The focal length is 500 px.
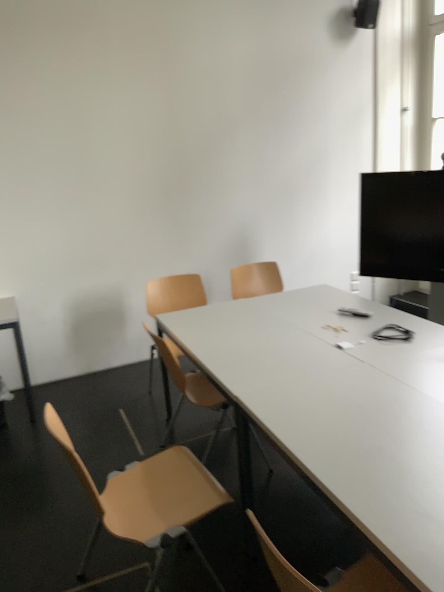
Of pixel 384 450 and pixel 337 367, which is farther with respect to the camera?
pixel 337 367

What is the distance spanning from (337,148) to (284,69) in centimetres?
86

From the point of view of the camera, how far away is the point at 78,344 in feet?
13.0

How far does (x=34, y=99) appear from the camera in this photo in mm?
3457

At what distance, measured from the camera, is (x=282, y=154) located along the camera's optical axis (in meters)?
4.35

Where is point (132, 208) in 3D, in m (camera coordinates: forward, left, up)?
(3.90, 0.70, 0.64)

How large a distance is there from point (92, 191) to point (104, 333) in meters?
1.12

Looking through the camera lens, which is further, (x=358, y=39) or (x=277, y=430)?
(x=358, y=39)

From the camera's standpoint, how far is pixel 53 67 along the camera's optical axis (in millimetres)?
3463

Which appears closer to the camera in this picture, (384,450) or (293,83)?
(384,450)

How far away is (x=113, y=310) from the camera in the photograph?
158 inches

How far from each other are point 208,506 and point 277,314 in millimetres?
1305

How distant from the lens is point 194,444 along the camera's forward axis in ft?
9.35

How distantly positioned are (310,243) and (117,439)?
8.47ft

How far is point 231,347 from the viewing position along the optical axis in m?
2.39

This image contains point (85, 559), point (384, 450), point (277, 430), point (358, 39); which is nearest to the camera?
point (384, 450)

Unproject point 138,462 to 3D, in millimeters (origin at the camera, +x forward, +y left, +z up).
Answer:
(2033, 336, -706)

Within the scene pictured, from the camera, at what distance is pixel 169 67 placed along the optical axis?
379cm

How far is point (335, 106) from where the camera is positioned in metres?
4.46

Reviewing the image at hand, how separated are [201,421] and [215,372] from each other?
1136 mm

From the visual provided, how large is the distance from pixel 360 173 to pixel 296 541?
3252 mm

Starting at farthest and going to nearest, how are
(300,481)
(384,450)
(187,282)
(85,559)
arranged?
(187,282) → (300,481) → (85,559) → (384,450)

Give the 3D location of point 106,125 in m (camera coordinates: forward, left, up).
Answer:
(3.69, 0.85, 1.22)
